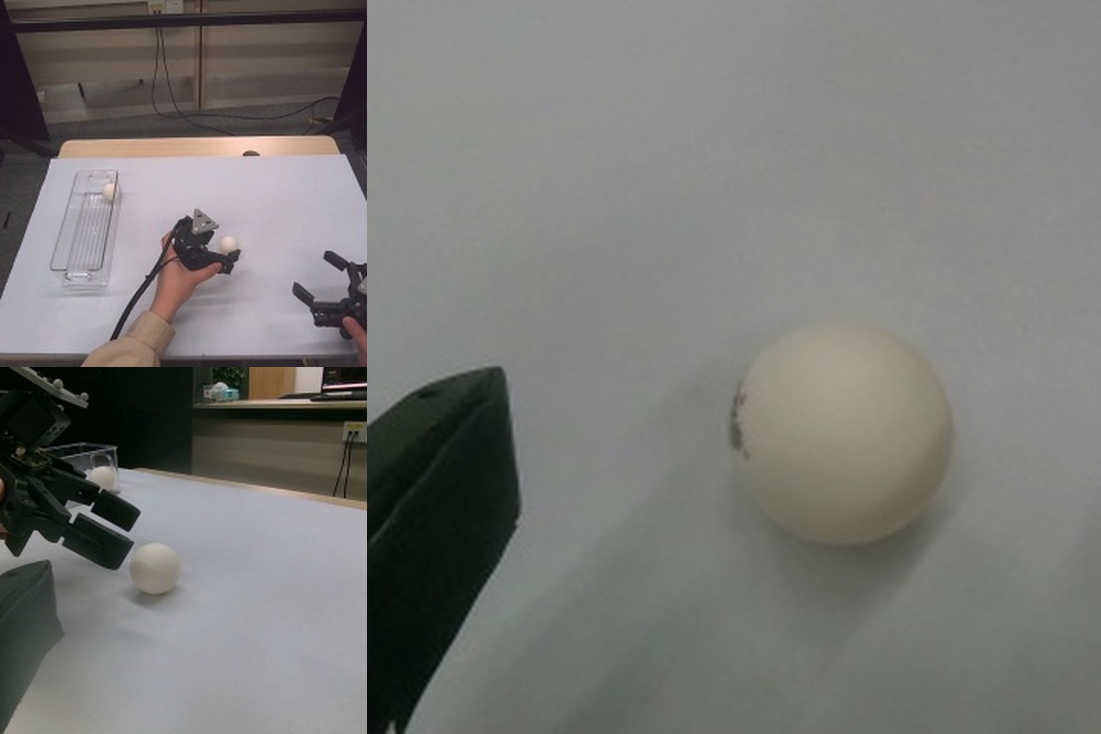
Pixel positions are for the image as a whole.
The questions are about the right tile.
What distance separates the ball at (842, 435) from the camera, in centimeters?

11.0 centimetres

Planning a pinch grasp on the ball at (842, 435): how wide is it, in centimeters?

3.7 centimetres

